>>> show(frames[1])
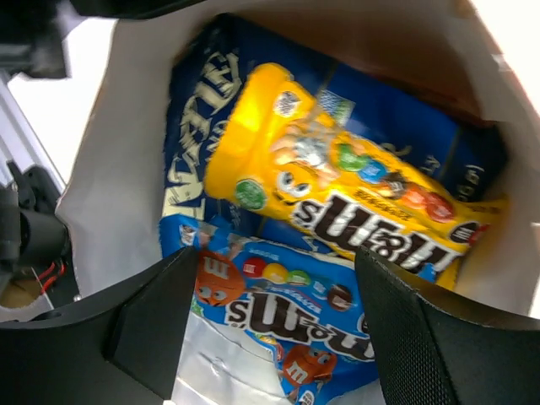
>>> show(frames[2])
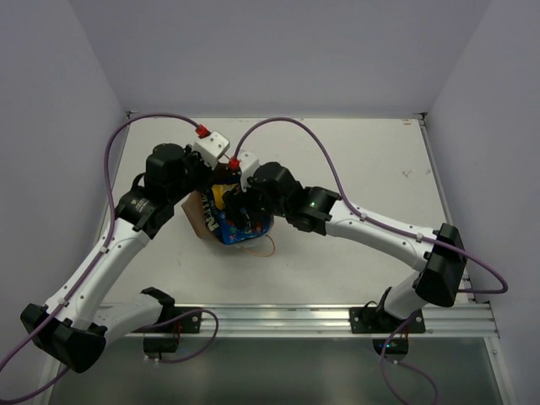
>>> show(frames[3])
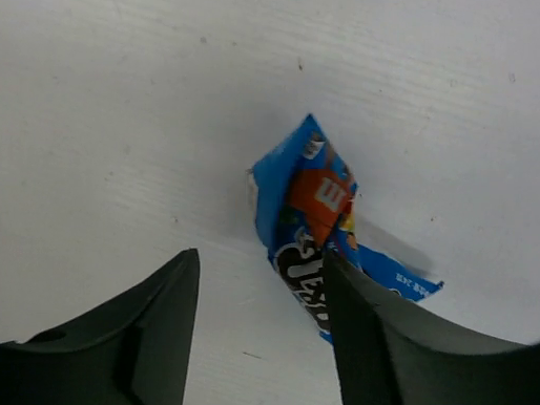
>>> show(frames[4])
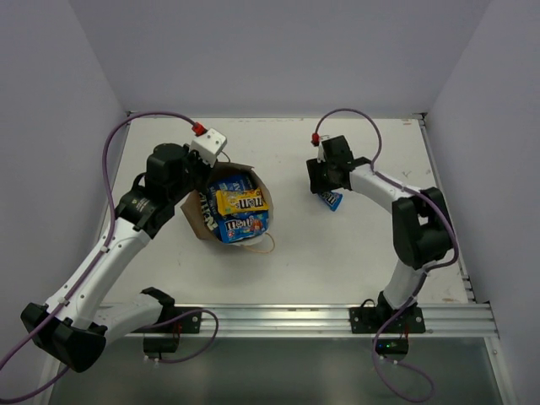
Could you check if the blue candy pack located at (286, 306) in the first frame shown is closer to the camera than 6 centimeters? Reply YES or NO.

NO

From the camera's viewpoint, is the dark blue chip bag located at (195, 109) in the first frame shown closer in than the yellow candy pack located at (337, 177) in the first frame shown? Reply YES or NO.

NO

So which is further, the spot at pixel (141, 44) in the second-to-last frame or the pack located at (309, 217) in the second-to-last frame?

The spot at pixel (141, 44) in the second-to-last frame is further away.

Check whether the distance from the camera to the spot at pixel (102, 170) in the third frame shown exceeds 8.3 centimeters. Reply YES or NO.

YES

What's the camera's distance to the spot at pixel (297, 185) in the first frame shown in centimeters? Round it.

The spot at pixel (297, 185) in the first frame shown sits about 13 centimeters away.

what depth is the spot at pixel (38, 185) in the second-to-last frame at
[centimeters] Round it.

It's about 20 centimeters away.

